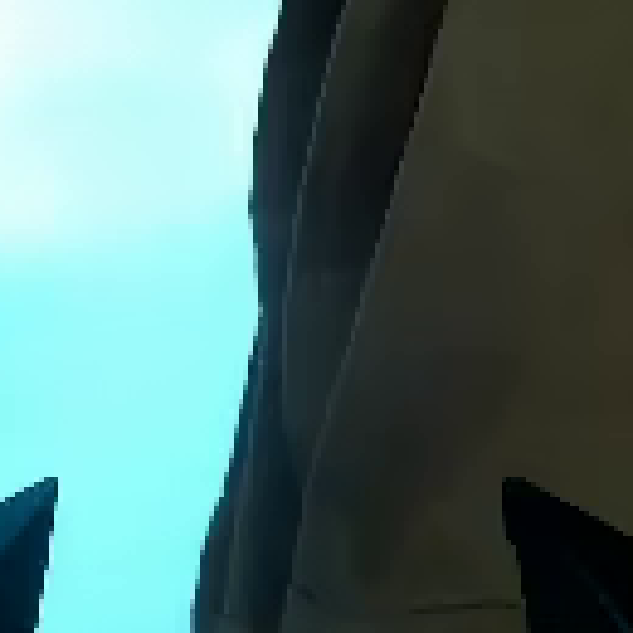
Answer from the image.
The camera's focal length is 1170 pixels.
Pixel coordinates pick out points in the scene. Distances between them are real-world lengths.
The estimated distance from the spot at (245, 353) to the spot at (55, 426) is 3.8 cm.
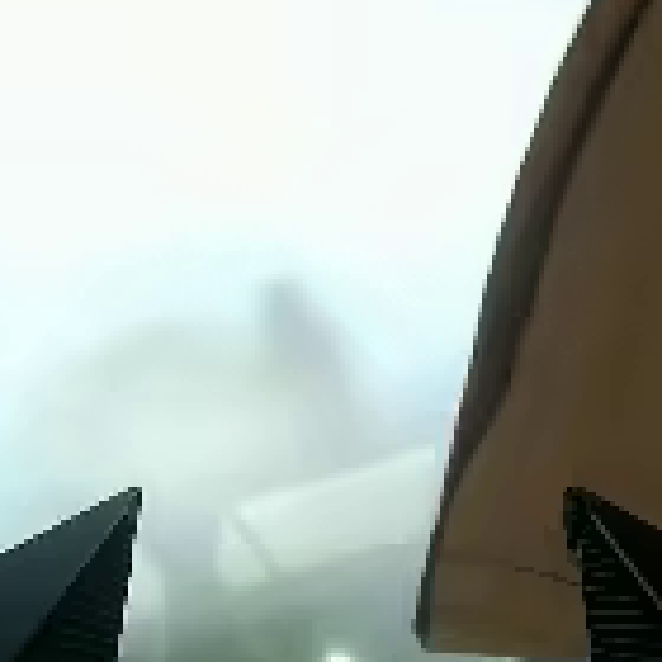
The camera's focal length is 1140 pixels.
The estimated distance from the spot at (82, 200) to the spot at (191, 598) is 8.7 cm.
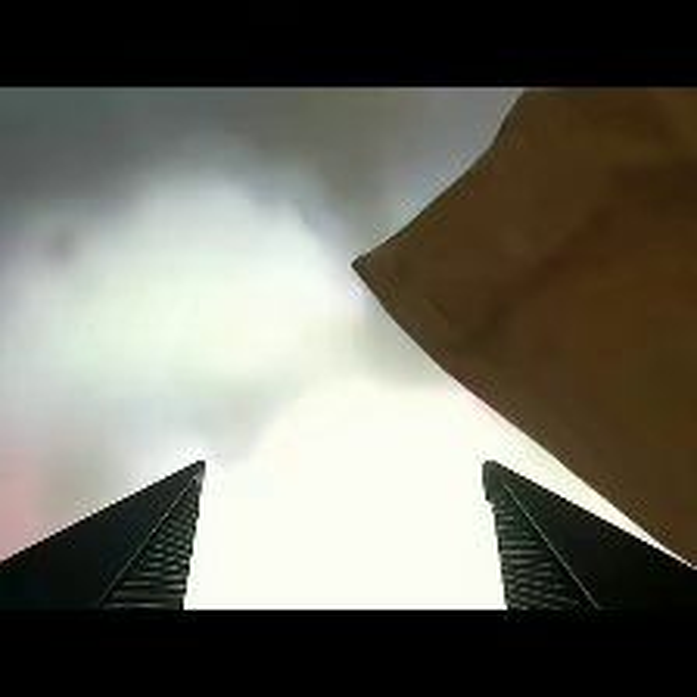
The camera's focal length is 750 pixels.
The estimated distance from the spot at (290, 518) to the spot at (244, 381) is 7.0 cm.
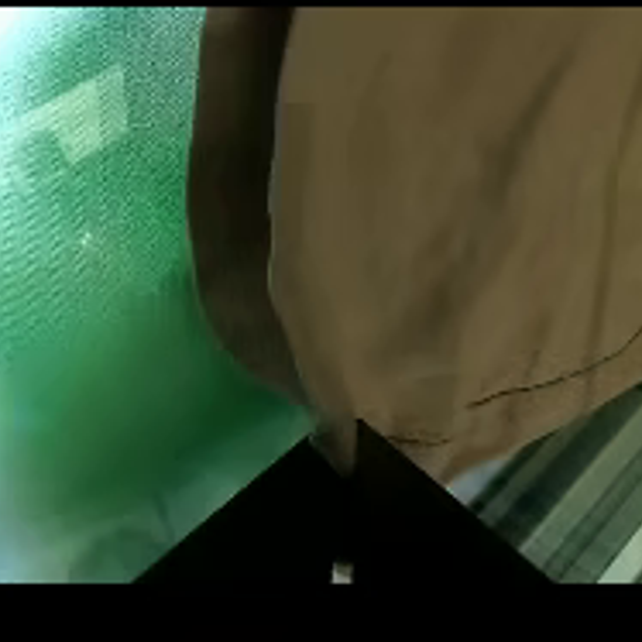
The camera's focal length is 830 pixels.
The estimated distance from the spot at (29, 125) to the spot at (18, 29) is 1.2 cm.
